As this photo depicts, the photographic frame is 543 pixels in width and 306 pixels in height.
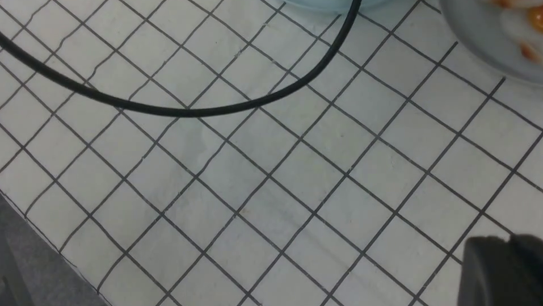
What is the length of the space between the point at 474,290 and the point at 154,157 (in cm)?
37.6

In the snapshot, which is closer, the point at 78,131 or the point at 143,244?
the point at 143,244

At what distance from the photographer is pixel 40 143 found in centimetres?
46.9

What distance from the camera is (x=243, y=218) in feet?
1.34

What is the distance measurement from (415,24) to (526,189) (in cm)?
16.3

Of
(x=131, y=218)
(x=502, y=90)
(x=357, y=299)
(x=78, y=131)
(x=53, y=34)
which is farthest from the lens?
(x=53, y=34)

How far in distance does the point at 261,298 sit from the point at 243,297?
0.045ft

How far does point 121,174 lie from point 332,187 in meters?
0.18

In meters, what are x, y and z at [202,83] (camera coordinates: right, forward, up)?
(-0.060, 0.454, 0.061)

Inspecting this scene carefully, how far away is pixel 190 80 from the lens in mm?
458

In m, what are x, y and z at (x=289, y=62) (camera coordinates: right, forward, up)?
(0.015, 0.444, 0.078)

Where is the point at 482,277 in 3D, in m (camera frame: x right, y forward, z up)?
(0.038, 0.092, -0.023)

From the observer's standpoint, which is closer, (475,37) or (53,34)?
(475,37)

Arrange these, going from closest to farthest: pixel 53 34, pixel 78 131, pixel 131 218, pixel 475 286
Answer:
pixel 475 286, pixel 131 218, pixel 78 131, pixel 53 34

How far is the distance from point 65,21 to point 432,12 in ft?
1.12

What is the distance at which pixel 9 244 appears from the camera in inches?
22.94

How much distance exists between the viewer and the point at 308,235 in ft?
1.29

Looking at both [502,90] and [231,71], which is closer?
[502,90]

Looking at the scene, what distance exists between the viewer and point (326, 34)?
445 mm

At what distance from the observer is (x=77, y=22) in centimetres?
50.3

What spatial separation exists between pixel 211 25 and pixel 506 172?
28.0 centimetres

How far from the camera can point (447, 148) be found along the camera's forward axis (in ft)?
1.29

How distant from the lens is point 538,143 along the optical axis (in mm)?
380
